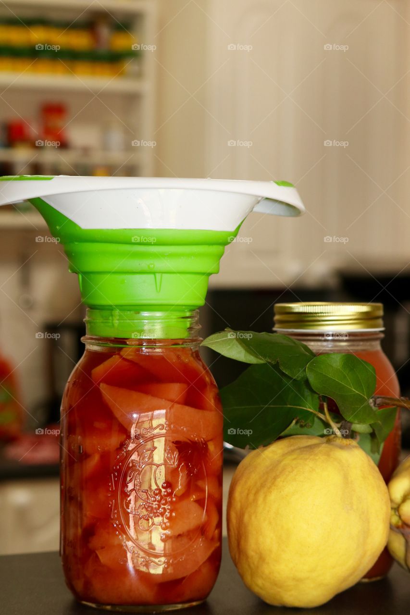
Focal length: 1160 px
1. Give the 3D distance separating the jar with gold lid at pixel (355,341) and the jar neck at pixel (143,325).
6 in.
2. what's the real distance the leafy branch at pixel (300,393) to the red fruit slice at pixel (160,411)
4 in.
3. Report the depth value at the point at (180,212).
26 in.
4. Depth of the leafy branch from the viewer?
28 in.
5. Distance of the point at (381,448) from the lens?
29 in.
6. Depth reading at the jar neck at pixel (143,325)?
27 in.
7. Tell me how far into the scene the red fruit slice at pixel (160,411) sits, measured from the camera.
26 in.
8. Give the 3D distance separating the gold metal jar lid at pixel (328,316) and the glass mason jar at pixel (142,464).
6 in.
